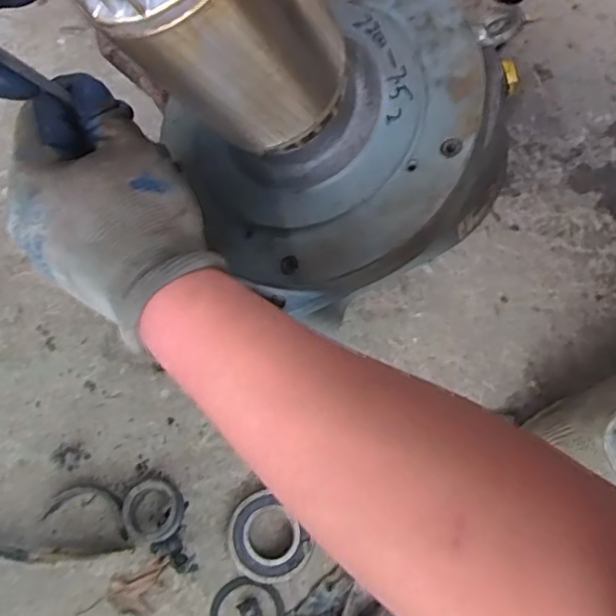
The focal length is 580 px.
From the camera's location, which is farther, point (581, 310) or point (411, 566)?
point (581, 310)

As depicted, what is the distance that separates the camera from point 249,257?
0.37m

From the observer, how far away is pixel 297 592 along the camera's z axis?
455 mm

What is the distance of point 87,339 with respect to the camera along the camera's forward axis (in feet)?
1.67

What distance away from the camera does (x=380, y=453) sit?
8.60 inches

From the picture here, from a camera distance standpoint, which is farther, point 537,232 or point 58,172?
point 537,232

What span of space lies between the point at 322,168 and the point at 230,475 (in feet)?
0.88

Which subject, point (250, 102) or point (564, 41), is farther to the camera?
point (564, 41)

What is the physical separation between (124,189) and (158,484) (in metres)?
0.27

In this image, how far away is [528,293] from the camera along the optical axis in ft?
1.76

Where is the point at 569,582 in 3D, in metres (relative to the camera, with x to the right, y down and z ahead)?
(0.082, 0.086, 0.180)

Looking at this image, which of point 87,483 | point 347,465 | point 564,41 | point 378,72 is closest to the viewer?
point 347,465

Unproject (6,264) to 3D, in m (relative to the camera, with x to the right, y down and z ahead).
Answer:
(-0.276, -0.040, 0.528)

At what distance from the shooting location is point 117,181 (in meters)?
0.28

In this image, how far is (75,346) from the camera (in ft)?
1.67

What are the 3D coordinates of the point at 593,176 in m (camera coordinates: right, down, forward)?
(0.284, -0.131, 0.573)

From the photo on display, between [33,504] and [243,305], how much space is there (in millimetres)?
321

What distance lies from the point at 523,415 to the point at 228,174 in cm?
32.2

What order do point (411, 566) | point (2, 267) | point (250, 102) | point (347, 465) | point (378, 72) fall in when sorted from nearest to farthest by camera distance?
point (411, 566) → point (347, 465) → point (250, 102) → point (378, 72) → point (2, 267)

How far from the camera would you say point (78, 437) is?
0.48 meters

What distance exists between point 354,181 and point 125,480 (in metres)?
0.31

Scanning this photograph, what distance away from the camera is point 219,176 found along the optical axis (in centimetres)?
38.7

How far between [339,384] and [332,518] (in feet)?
0.17
